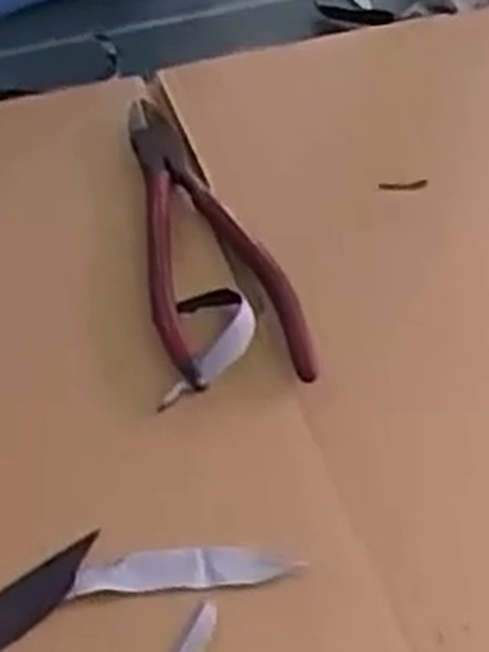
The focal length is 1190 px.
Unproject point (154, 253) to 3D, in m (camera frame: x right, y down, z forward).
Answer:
(-0.038, -0.031, 0.502)

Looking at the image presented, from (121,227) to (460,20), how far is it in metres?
0.221

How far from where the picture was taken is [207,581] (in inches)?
16.32

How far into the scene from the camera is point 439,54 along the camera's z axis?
58.3 cm

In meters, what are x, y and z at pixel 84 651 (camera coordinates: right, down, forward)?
(-0.052, 0.105, 0.400)

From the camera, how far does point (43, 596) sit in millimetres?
411

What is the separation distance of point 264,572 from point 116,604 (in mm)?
51

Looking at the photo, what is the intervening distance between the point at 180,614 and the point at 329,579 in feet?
0.170

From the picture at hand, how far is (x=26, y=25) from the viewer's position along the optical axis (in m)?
0.597

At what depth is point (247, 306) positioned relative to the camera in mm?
471

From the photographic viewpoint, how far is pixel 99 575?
41.3 cm

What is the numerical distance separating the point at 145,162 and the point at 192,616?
0.669ft

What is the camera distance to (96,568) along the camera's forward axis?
16.33 inches

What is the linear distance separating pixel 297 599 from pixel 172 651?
45mm

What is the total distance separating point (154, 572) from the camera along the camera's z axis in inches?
16.38

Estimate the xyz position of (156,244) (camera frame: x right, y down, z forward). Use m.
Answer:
(-0.037, -0.035, 0.504)

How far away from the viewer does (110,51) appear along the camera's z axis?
23.05 inches
